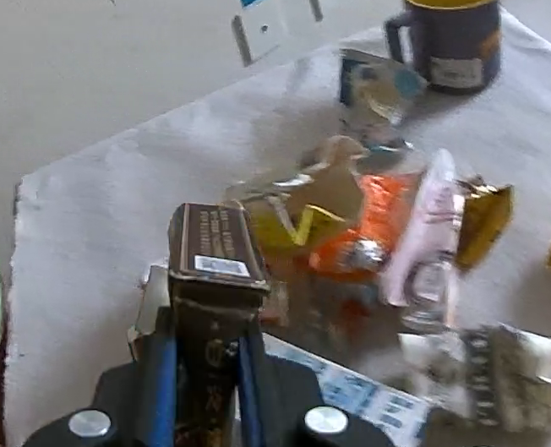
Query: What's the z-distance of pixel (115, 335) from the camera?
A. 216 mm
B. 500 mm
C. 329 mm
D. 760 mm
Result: C
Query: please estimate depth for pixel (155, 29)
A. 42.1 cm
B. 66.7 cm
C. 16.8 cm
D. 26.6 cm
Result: B
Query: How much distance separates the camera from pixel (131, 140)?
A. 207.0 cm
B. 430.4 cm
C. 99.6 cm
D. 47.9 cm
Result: D
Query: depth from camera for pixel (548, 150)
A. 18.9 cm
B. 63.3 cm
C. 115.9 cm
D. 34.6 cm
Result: D
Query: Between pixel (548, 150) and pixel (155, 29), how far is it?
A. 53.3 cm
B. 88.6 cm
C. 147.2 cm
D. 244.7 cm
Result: A
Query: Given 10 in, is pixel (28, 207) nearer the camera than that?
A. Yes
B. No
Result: B
